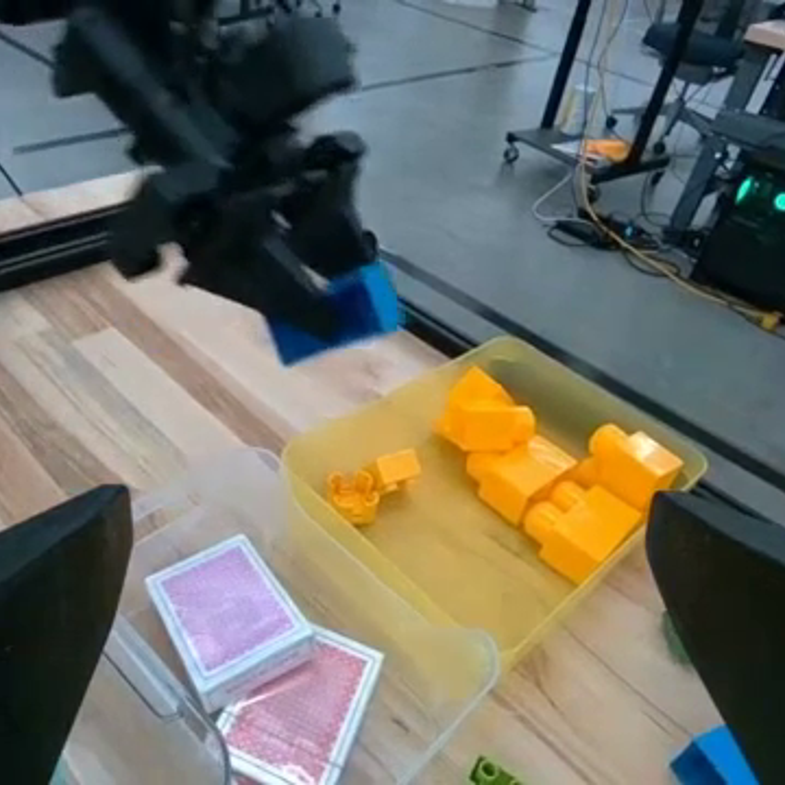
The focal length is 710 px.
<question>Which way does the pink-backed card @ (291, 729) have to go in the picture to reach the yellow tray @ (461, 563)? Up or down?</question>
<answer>up</answer>
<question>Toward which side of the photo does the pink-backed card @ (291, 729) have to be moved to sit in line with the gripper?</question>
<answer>right</answer>
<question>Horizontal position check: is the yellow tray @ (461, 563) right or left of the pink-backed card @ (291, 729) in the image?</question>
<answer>right</answer>
